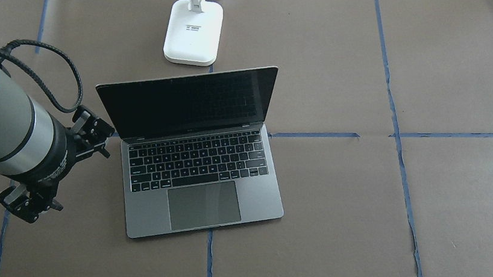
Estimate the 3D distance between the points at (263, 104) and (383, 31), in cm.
36.5
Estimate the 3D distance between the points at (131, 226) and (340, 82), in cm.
55.4
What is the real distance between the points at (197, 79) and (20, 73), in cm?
39.8
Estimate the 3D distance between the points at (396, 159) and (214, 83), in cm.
41.9
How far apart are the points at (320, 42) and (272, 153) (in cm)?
31.4
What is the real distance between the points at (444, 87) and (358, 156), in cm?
26.7
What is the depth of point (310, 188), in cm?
85.7
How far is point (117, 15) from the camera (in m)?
1.01
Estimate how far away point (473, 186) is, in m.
0.86
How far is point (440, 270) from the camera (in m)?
0.80
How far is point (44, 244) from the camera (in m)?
0.81
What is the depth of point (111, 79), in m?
0.94
